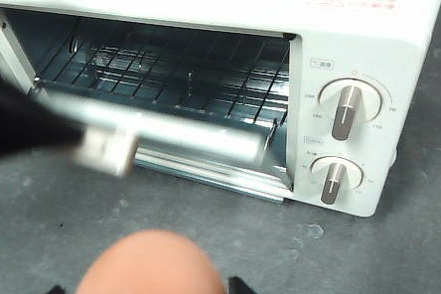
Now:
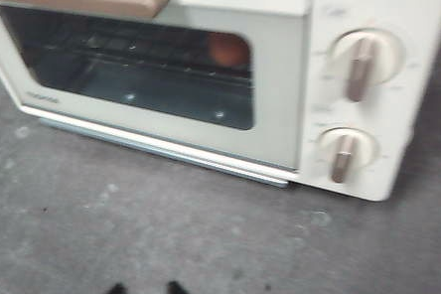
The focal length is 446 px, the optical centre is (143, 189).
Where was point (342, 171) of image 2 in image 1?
[332, 194]
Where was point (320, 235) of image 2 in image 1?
[314, 247]
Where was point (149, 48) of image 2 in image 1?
[153, 69]
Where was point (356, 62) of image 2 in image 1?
[341, 108]
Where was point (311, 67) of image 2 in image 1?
[301, 107]
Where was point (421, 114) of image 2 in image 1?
[407, 130]
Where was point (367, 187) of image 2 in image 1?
[356, 205]
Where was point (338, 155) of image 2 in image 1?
[327, 181]
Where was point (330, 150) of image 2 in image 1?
[321, 175]
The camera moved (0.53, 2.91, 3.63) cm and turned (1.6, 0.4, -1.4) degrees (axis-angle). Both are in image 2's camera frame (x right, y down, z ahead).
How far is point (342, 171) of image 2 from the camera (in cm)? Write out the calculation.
Match in image 1: (332, 194)
Lens distortion: small
Corrected for the turn = (332, 194) rotated by (-1.6, -0.4, 1.4) degrees = (328, 211)
Parallax in y = 211 - 171 = 40 px
Pixels from centre = 211 - 189 = 22 px
Depth = (focal length * move down - pixels from centre * move ahead) / parallax = (446 * 2.91 - 22 * 3.63) / 40 = (1297.86 - 79.86) / 40 = 1218 / 40 = 30.4 cm
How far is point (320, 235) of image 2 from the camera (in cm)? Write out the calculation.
Match in image 1: (314, 247)
Lens distortion: small
Corrected for the turn = (314, 247) rotated by (-1.6, -0.4, 1.4) degrees = (310, 264)
Parallax in y = 264 - 235 = 29 px
Pixels from centre = 264 - 189 = 75 px
Depth = (focal length * move down - pixels from centre * move ahead) / parallax = (446 * 2.91 - 75 * 3.63) / 29 = (1297.86 - 272.25) / 29 = 1025.61 / 29 = 35.4 cm
